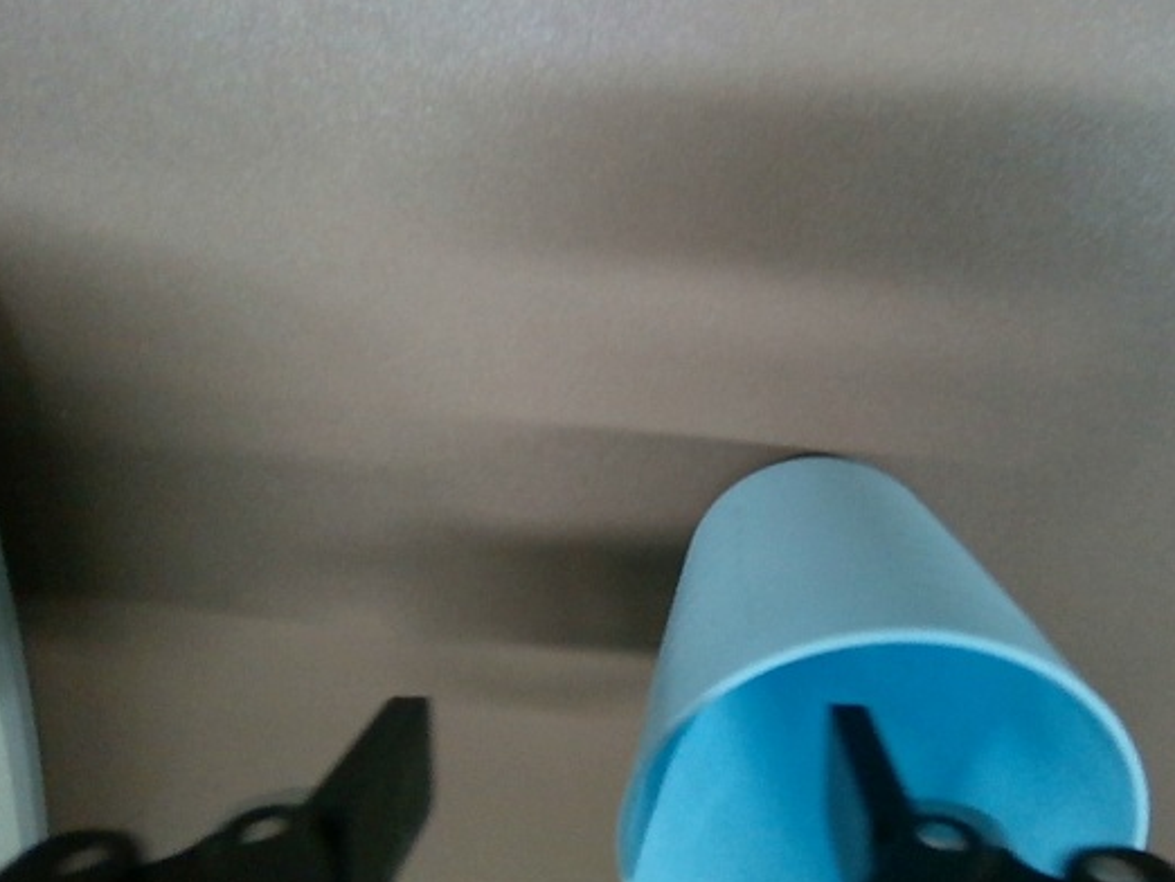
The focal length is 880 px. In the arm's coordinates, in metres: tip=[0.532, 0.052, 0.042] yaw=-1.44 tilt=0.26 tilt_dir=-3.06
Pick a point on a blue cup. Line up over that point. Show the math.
Blue cup: pixel (827, 595)
Going straight down, the gripper lands at: (641, 626)
Gap right in the picture: about 0.032 m
Gap up in the picture: about 0.050 m
Picture right, in the arm's axes = (cos(yaw), sin(yaw)) = (cos(-1.44), sin(-1.44)) = (0.130, -0.991)
Picture up, in the arm's axes = (-sin(yaw), cos(yaw)) = (0.991, 0.130)
Move = gap right * picture right + gap up * picture up = 0.032 * (0.130, -0.991) + 0.050 * (0.991, 0.130) = (0.054, -0.025) m
New position = tip + move = (0.532, 0.052) + (0.054, -0.025) = (0.586, 0.027) m
Distance to move = sqrt(0.054^2 + (-0.025)^2) = 0.060 m
Lined up before the move (within 0.02 m)? 0.060 >= 0.02, so no
